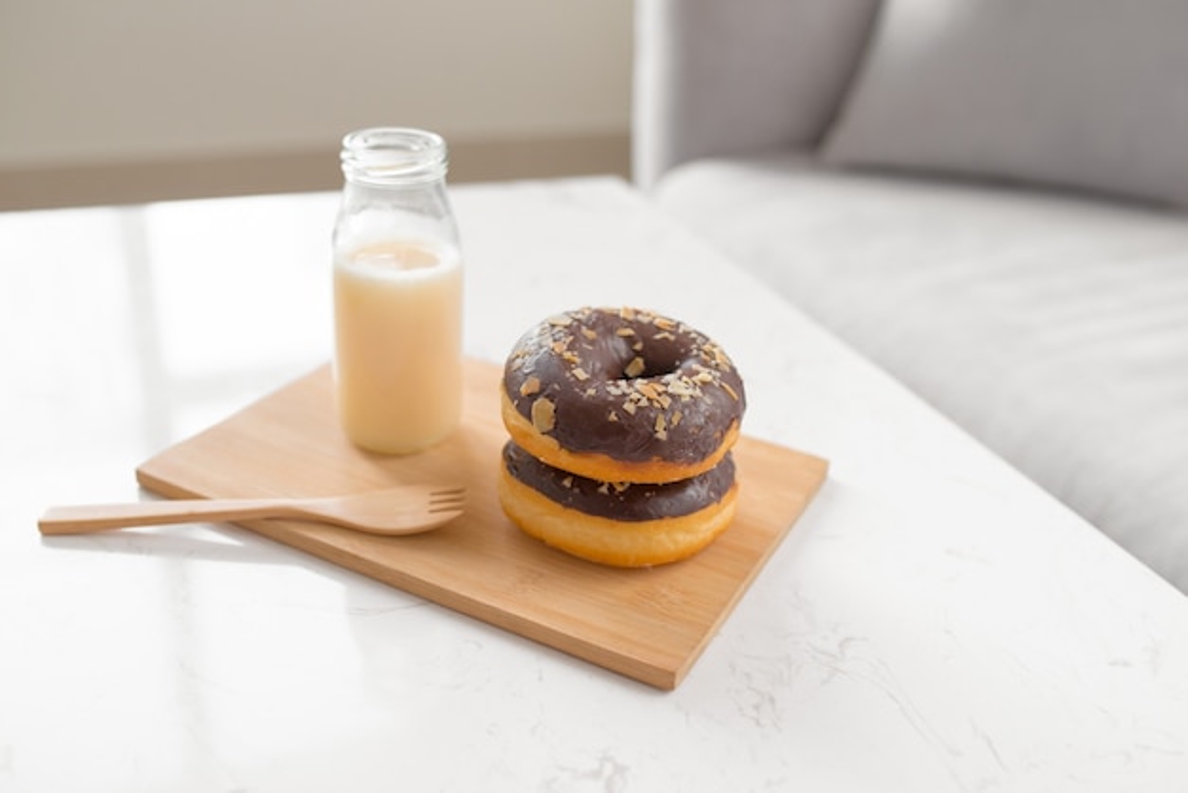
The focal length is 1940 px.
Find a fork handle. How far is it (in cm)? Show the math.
Location: (156, 515)
Opposite edges: (38, 520), (291, 505)
Apparent span = √((291 - 38)² + (520 - 505)²) = 253 px
True span ≈ 9.2 cm
Depth = focal length × true span / apparent span = 1940 × 9.2 / 253 = 70.5 cm
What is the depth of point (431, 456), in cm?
76.1
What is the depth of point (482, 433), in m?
0.779
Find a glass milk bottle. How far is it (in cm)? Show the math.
Location: (395, 291)
Opposite edges: (391, 128), (399, 450)
Apparent span = √((399 - 391)² + (450 - 128)²) = 322 px
True span ≈ 12.5 cm
Depth = focal length × true span / apparent span = 1940 × 12.5 / 322 = 75.3 cm
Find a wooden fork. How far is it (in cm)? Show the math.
Location: (327, 509)
Opposite edges: (38, 520), (464, 501)
Apparent span = √((464 - 38)² + (520 - 501)²) = 426 px
True span ≈ 15.5 cm
Depth = focal length × true span / apparent span = 1940 × 15.5 / 426 = 70.6 cm
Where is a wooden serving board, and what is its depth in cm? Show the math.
Location: (484, 537)
Opposite edges: (154, 458), (741, 589)
Apparent span = √((741 - 154)² + (589 - 458)²) = 601 px
True span ≈ 21.8 cm
Depth = focal length × true span / apparent span = 1940 × 21.8 / 601 = 70.4 cm
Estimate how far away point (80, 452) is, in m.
0.761
